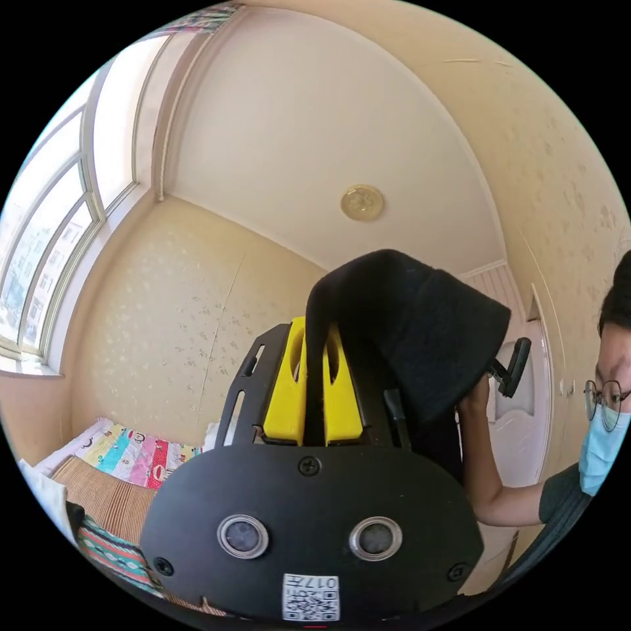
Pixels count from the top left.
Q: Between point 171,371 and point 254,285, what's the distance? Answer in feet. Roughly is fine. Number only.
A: 5
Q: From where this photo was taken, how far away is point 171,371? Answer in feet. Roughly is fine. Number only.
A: 5
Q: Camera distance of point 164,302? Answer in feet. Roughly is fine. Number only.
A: 5
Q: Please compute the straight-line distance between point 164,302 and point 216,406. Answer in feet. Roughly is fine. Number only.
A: 4
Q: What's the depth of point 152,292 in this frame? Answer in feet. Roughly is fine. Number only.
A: 5
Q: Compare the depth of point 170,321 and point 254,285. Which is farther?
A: point 254,285
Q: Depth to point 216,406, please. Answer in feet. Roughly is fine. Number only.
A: 6
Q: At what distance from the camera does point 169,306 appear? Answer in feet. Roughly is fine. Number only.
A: 5
